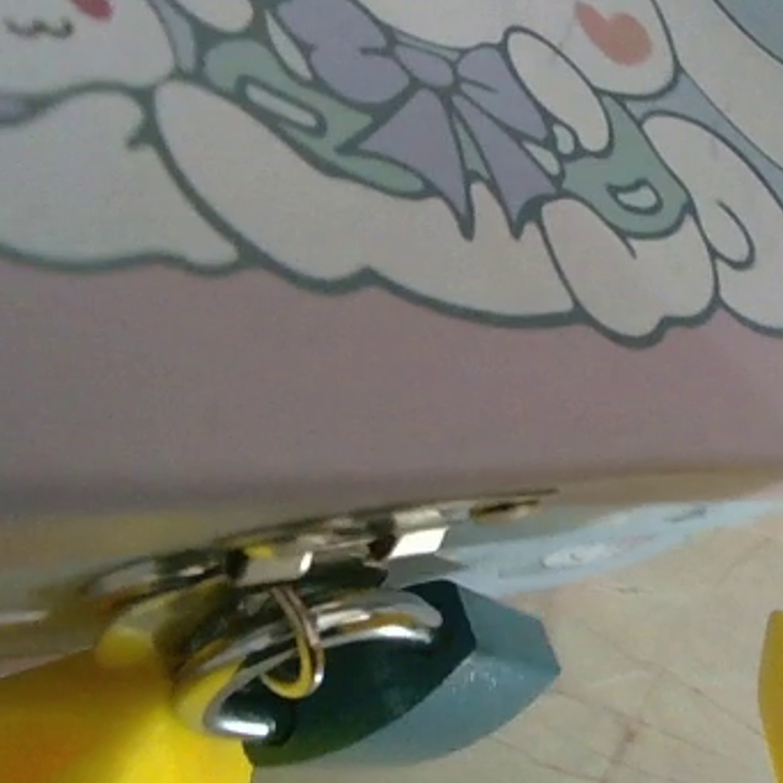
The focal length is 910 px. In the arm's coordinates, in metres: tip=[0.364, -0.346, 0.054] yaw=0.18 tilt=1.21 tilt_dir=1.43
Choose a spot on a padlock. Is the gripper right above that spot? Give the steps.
Padlock: pixel (414, 687)
Going straight down, the gripper lands at: (511, 661)
Offset right in the picture ~ -0.012 m
Offset up in the picture ~ -0.004 m
Picture right, in the arm's axes = (cos(yaw), sin(yaw)) = (cos(0.18), sin(0.18)) = (0.984, 0.179)
Picture up, in the arm's axes = (-sin(yaw), cos(yaw)) = (-0.179, 0.984)
Move = offset right * picture right + offset up * picture up = -0.012 * (0.984, 0.179) + (-0.004) * (-0.179, 0.984) = (-0.011, -0.006) m
Target = tip + move = (0.364, -0.346) + (-0.011, -0.006) = (0.353, -0.352) m
Length of the move = sqrt((-0.011)**2 + (-0.006)**2) = 0.013 m
Lined up (within 0.02 m)? 0.013 < 0.02, so yes
